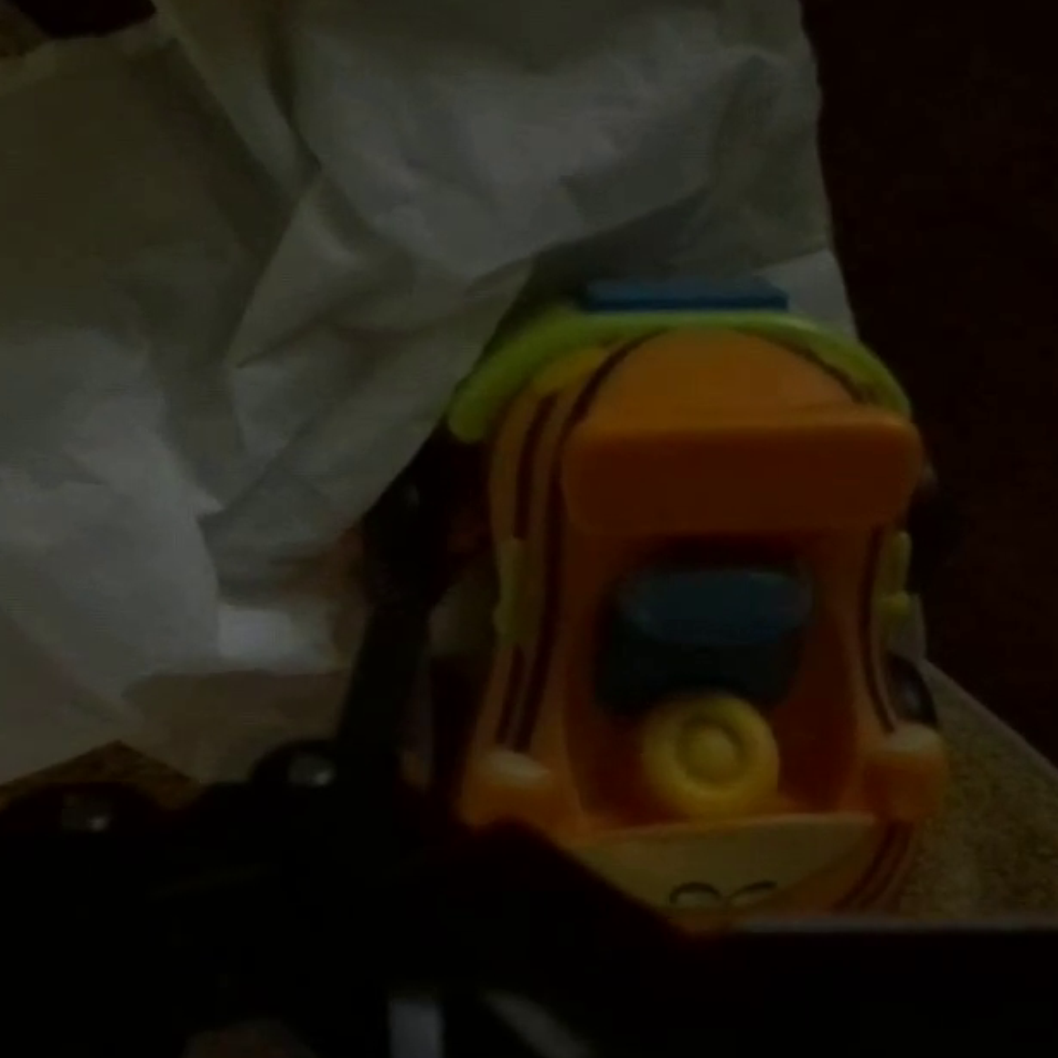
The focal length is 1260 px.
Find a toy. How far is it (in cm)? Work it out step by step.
Location: (702, 737)
Edges: (498, 603), (909, 603)
Apparent size = 909 - 498 = 411 px
True size ≈ 6.0 cm
Distance from the camera = focal length * true size / apparent size = 1260 * 6.0 / 411 = 18.4 cm
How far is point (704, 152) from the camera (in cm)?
19.2
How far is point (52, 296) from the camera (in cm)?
18.5
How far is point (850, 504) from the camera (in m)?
0.17
